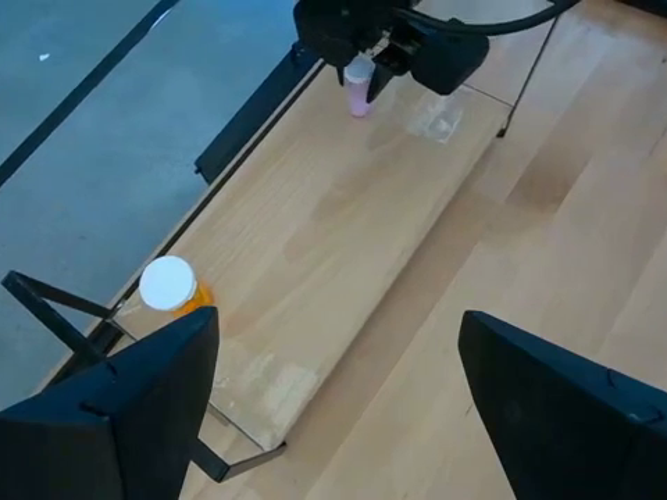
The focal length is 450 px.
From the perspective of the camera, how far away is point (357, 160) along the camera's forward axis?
460 mm

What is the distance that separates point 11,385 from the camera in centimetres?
128.2

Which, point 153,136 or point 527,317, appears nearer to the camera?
point 527,317

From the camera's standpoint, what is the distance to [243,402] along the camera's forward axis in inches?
15.11

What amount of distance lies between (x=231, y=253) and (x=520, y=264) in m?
0.285

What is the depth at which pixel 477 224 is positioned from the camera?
47.6 cm

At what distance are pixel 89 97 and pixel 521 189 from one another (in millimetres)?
1722

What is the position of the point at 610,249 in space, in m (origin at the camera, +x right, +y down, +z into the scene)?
(0.270, -0.001, 0.458)

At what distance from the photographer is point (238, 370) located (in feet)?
1.293

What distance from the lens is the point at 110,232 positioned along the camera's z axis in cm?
144.7

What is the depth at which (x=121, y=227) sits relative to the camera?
1.451 m

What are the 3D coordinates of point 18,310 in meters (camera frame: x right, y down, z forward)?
(-1.016, 0.195, 1.365)

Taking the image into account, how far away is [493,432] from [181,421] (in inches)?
2.42

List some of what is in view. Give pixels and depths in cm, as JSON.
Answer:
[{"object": "white cap", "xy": [168, 285], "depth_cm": 35.6}]

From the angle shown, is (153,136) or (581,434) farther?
(153,136)

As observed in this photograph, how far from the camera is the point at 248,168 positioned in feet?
1.526

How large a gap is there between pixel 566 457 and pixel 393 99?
1.494ft

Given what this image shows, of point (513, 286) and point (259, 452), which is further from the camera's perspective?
point (513, 286)
